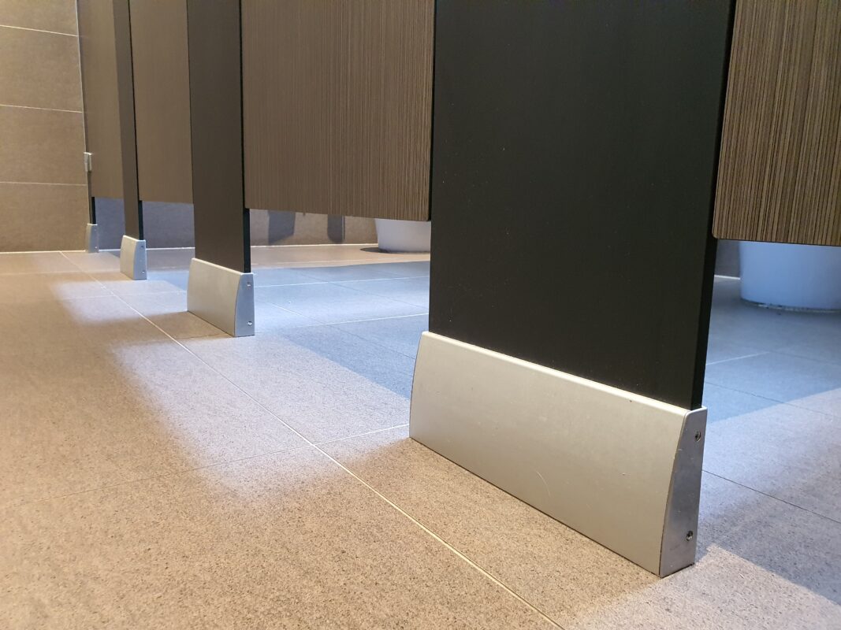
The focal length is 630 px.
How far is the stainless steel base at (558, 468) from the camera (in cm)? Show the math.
Edges: (410, 417), (698, 498)
Real span ≈ 26.9 cm
Apparent span = √((698 − 410)² + (498 − 417)²) = 299 px
Distance from the camera = focal length × real span / apparent span = 630 × 26.9 / 299 = 56.7 cm
